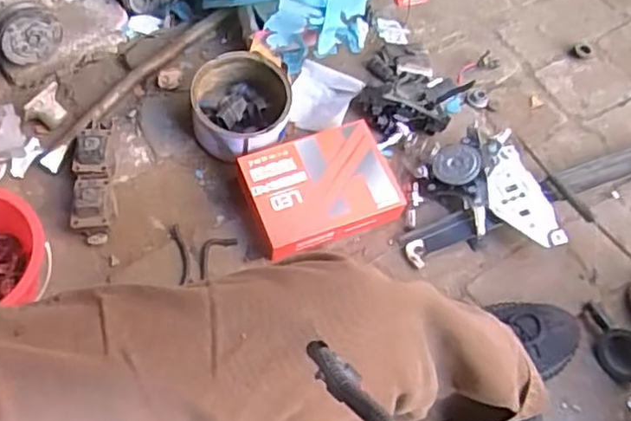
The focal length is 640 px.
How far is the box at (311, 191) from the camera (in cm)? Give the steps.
Opposite edges: (250, 211), (389, 163)
Physical span ≈ 21.7 cm
Apparent span = √((389 − 250)² + (211 − 163)²) = 147 px
Distance = focal length × physical span ÷ apparent span = 640 × 21.7 ÷ 147 = 94.5 cm
